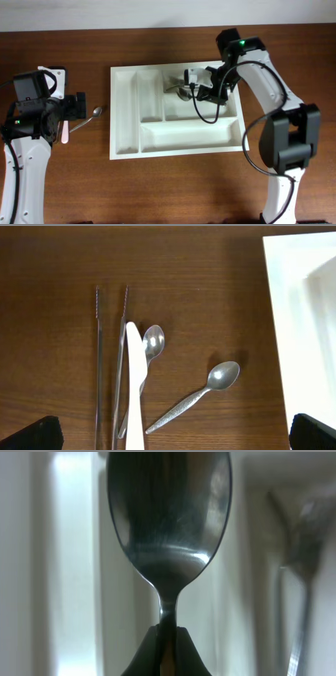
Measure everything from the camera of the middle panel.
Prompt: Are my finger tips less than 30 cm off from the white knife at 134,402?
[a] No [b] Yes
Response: b

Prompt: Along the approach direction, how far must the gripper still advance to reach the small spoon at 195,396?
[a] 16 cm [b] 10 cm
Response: a

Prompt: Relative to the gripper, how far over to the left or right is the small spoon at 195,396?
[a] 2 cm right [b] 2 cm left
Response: a

